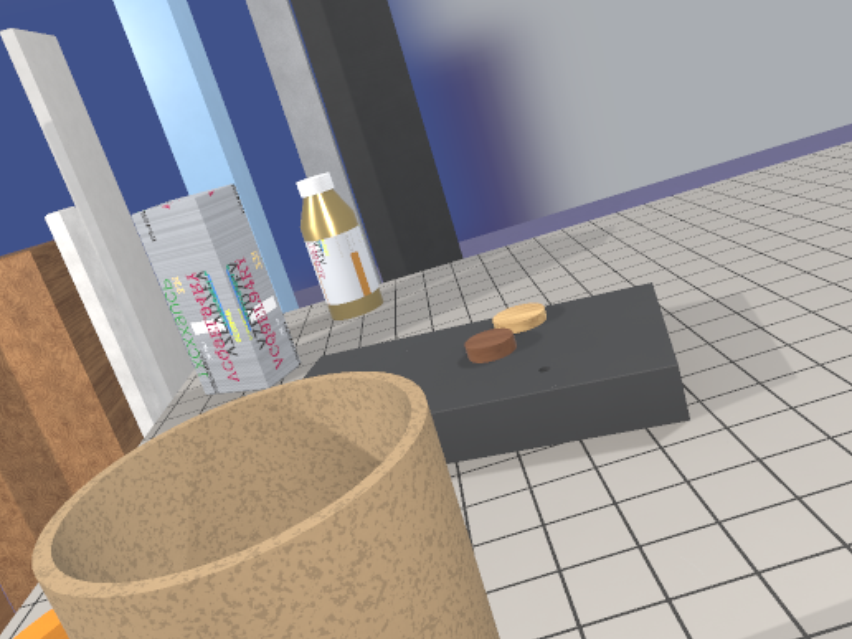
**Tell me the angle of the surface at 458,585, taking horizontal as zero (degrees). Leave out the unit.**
89

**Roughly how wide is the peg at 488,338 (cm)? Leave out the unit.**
2.7

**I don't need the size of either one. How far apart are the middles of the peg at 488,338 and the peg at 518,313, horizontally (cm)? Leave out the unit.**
3.9

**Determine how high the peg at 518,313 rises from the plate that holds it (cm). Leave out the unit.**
0.6

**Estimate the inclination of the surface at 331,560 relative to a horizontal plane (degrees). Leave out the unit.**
89

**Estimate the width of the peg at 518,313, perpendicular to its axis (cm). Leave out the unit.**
3.1

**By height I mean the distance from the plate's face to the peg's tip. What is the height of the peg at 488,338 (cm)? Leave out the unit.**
0.8

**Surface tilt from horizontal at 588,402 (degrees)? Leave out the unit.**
90

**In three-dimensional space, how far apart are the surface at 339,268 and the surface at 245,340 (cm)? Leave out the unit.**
13.8

